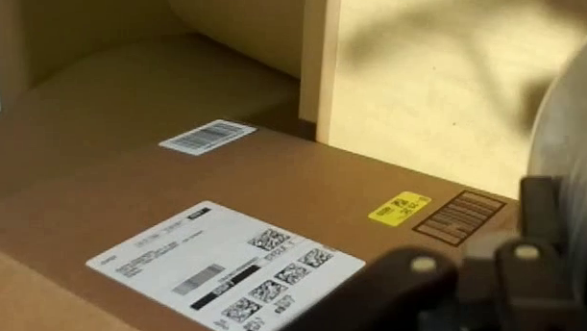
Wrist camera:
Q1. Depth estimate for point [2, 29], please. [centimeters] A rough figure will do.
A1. 116

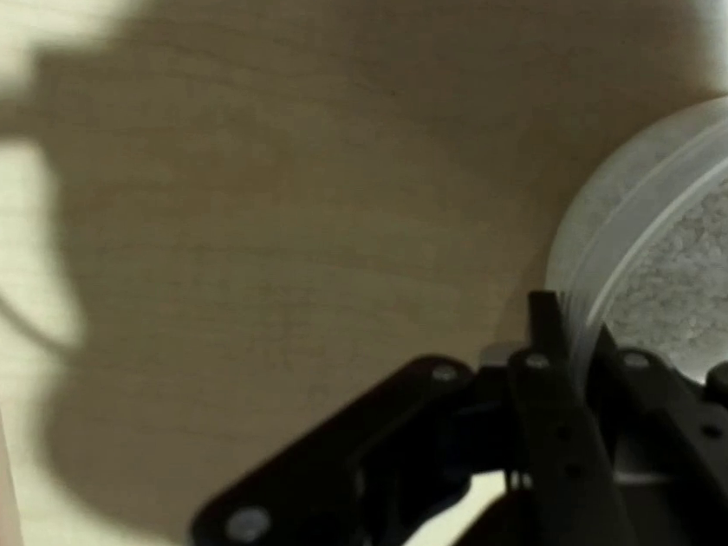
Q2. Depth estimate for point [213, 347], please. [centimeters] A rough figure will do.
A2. 24

